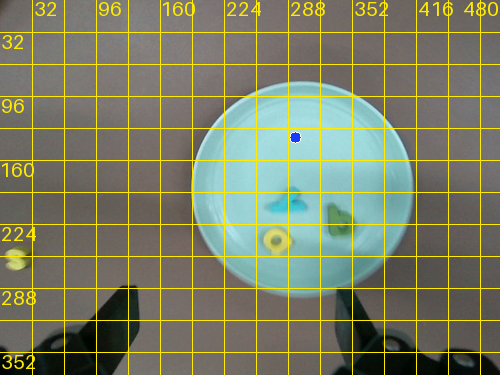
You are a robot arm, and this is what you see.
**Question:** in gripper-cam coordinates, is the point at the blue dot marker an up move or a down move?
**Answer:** Up

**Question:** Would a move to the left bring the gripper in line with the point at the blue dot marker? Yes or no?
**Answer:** No

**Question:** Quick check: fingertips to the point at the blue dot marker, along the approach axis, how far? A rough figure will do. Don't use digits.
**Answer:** Six inches

